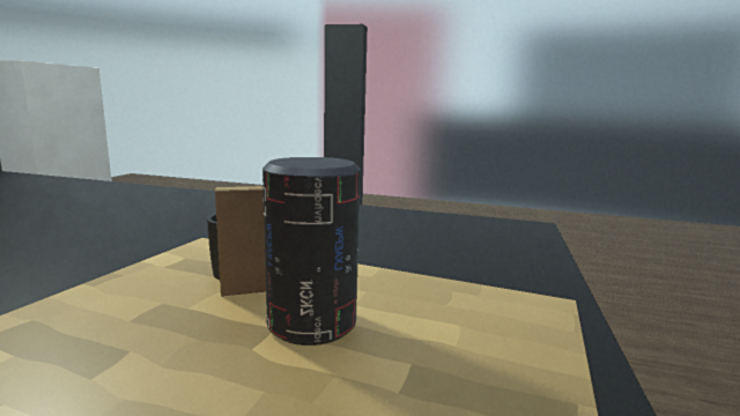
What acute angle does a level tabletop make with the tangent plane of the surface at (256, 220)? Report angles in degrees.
90
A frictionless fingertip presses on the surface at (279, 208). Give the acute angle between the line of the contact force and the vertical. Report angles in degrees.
90
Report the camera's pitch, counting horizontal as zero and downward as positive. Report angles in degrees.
14
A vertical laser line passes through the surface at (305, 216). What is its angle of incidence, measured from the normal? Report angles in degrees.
90
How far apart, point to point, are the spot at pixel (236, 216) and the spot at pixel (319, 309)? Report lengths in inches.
4.6
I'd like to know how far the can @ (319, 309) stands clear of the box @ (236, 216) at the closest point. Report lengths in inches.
1.5
